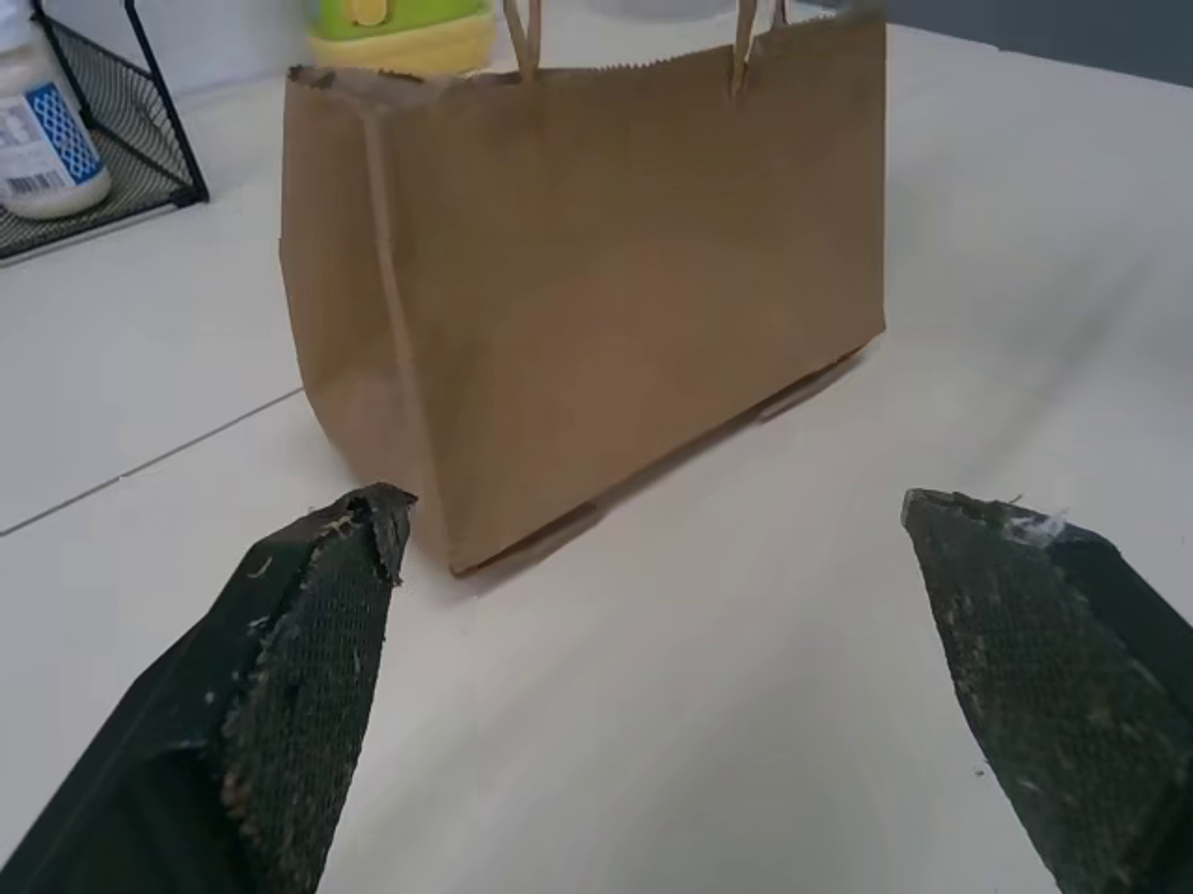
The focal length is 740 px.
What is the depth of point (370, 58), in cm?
55.5
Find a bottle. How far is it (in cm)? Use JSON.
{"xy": [56, 176], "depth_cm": 41.2}
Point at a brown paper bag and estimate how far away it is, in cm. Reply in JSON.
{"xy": [552, 270], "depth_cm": 20.4}
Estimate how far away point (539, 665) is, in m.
0.218
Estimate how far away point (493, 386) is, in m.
0.203
